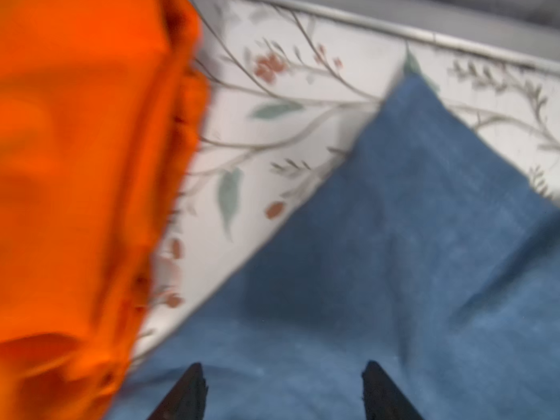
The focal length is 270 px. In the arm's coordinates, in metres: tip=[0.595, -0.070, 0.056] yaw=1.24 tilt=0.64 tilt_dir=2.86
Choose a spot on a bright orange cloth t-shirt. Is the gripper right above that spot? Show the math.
Bright orange cloth t-shirt: at (53, 97)
Spot straight below the gripper: (282, 353)
Error right in the image ≈ -0.088 m
Error up in the image ≈ 0.099 m
Image right, in the arm's axes = (cos(yaw), sin(yaw)) = (cos(1.24), sin(1.24)) = (0.325, 0.946)
Image up, in the arm's axes = (-sin(yaw), cos(yaw)) = (-0.946, 0.325)
Move = error right × image right + error up × image up = -0.088 × (0.325, 0.946) + 0.099 × (-0.946, 0.325) = (-0.122, -0.051) m
New position = tip + move = (0.595, -0.070) + (-0.122, -0.051) = (0.473, -0.121) m
Length of the move = √((-0.122)² + (-0.051)²) = 0.132 m
Lined up (within 0.02 m)? 0.132 ≥ 0.02, so no
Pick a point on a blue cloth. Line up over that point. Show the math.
Blue cloth: at (428, 271)
Spot straight below the gripper: (282, 353)
Error right in the image ≈ 0.069 m
Error up in the image ≈ 0.035 m
Image right, in the arm's axes = (cos(yaw), sin(yaw)) = (cos(1.24), sin(1.24)) = (0.325, 0.946)
Image up, in the arm's axes = (-sin(yaw), cos(yaw)) = (-0.946, 0.325)
Move = error right × image right + error up × image up = 0.069 × (0.325, 0.946) + 0.035 × (-0.946, 0.325) = (-0.011, 0.077) m
New position = tip + move = (0.595, -0.070) + (-0.011, 0.077) = (0.584, 0.007) m
Length of the move = √((-0.011)² + 0.077²) = 0.078 m
Already lined up (within 0.02 m)? 0.078 ≥ 0.02, so no
